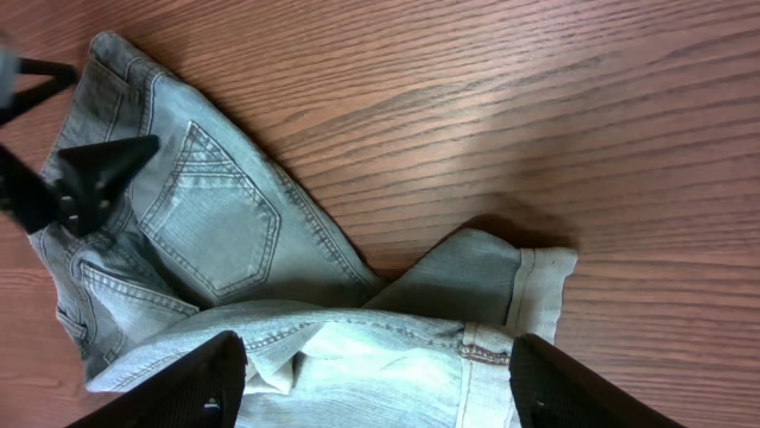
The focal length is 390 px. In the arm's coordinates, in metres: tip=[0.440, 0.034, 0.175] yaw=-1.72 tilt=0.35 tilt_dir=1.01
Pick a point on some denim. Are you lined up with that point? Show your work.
Denim: pixel (217, 255)
Where the gripper would land: (464, 192)
Error right in the image: about -0.218 m
Error up in the image: about -0.078 m
Image right, in the arm's axes = (cos(yaw), sin(yaw)) = (cos(-1.72), sin(-1.72)) = (-0.149, -0.989)
Image up, in the arm's axes = (-sin(yaw), cos(yaw)) = (0.989, -0.149)
Move = error right * image right + error up * image up = -0.218 * (-0.149, -0.989) + (-0.078) * (0.989, -0.149) = (-0.045, 0.227) m
Target = tip + move = (0.440, 0.034) + (-0.045, 0.227) = (0.395, 0.261) m
Length of the move = sqrt((-0.045)^2 + 0.227^2) = 0.231 m
Lined up (within 0.02 m)? 0.231 >= 0.02, so no
